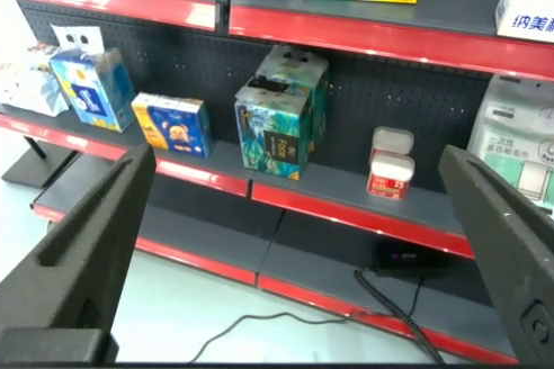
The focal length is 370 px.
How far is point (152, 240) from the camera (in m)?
1.084
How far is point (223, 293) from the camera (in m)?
1.173
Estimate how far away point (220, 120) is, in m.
0.988
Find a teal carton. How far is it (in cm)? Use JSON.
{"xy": [293, 66], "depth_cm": 76.5}
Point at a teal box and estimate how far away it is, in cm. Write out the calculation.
Pixel: (96, 83)
Endpoints: (80, 50), (121, 131)
Span in the image = √((121 - 80)² + (131 - 50)²) = 91 px
Physical span ≈ 19.8 cm
Distance from the camera = focal length · physical span / span in the image = 370 · 19.8 / 91 = 80.5 cm
